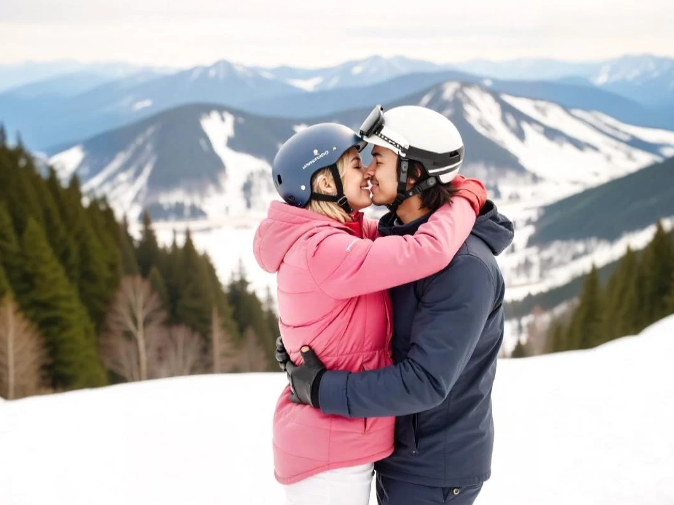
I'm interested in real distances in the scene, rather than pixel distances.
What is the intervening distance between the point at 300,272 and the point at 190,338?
36682 mm

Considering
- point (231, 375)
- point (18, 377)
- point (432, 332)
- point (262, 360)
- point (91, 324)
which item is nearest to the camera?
point (432, 332)

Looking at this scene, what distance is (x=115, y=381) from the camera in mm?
35772

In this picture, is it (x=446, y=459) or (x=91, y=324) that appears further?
(x=91, y=324)

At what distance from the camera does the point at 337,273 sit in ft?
8.91

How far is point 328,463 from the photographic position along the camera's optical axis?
2922mm

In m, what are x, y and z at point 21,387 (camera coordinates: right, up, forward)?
(-12.85, -5.50, 25.18)

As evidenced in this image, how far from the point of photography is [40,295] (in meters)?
30.8

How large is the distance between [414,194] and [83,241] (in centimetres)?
3945

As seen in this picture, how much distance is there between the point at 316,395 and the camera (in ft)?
9.39

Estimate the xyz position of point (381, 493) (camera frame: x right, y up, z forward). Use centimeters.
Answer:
(24, -127, 326)

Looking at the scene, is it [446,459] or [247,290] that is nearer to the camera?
[446,459]

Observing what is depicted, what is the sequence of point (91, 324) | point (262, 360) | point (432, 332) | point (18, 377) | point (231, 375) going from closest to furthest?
point (432, 332), point (231, 375), point (18, 377), point (91, 324), point (262, 360)

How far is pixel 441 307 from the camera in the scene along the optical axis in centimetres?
273

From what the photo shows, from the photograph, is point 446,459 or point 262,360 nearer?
point 446,459

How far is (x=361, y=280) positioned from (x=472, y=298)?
495mm

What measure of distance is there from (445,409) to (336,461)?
1.90 ft

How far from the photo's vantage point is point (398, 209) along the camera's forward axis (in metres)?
3.10

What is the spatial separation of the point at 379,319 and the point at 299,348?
1.35ft

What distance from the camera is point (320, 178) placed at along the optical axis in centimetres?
293

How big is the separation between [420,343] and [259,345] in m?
41.4

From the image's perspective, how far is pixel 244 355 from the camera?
131 feet

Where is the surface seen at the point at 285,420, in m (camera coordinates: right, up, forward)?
(-0.26, -0.83, 3.07)
